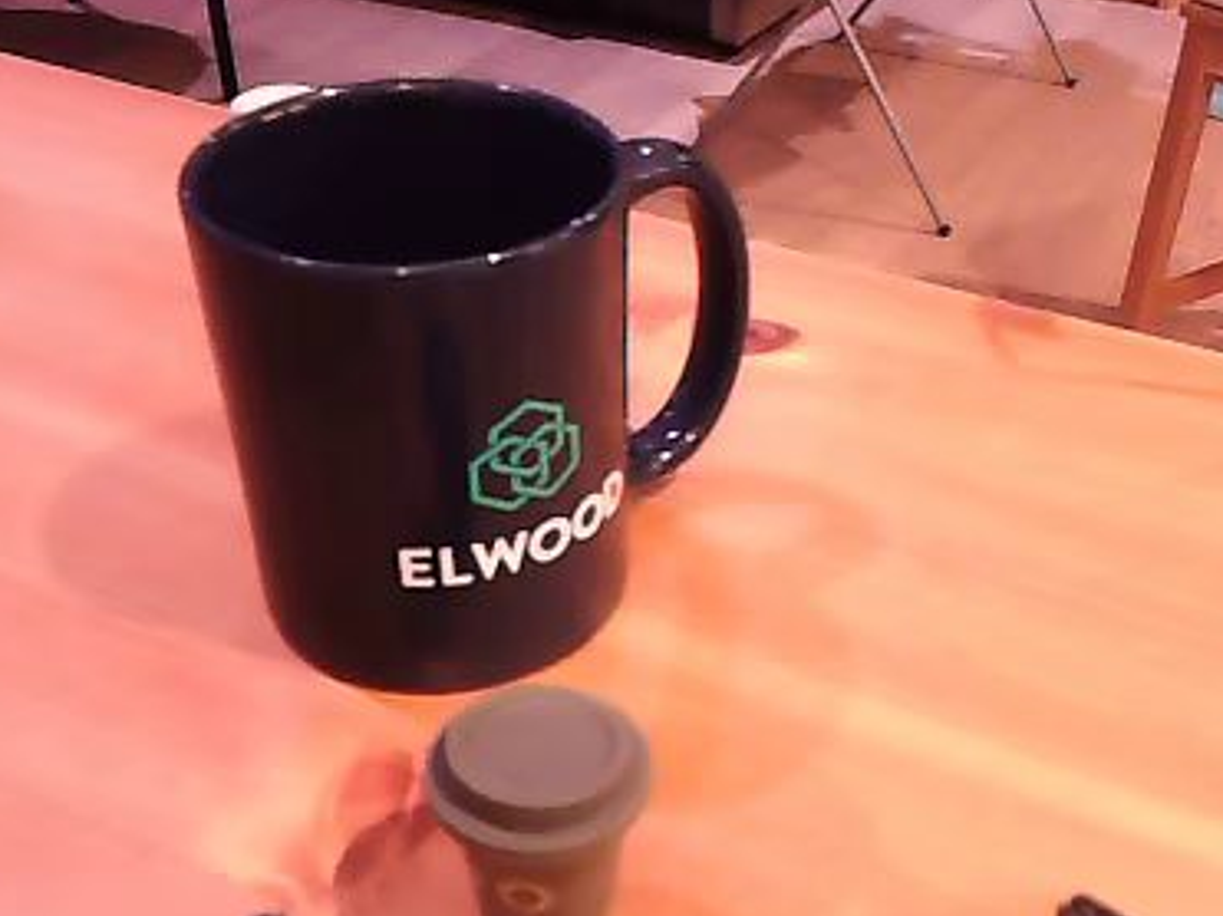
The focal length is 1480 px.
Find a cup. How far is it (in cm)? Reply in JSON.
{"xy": [433, 364], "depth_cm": 25.5}
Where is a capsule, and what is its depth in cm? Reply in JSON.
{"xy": [538, 822], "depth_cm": 22.9}
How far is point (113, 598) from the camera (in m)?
0.329
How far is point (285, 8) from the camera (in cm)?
280.3
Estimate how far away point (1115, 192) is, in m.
2.181
